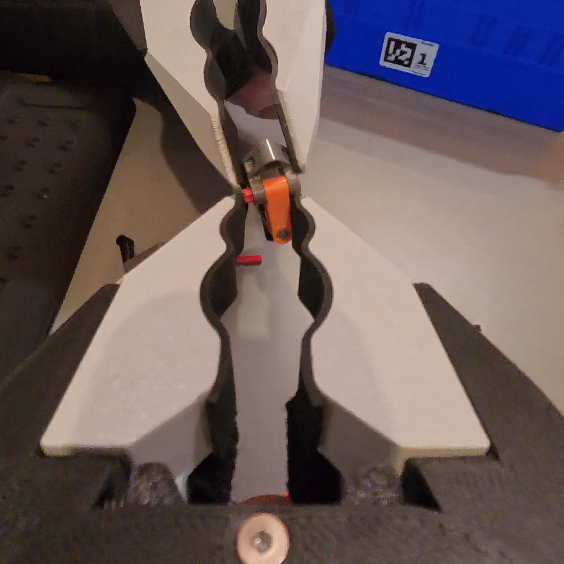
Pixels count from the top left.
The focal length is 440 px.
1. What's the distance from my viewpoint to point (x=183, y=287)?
0.092 m
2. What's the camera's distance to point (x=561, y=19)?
0.260 m
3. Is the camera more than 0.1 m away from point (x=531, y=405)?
no
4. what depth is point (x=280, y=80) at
0.140 m
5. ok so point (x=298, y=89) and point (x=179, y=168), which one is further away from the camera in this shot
point (x=179, y=168)
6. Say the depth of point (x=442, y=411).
0.071 m
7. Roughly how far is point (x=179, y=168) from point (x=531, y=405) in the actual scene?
0.283 m
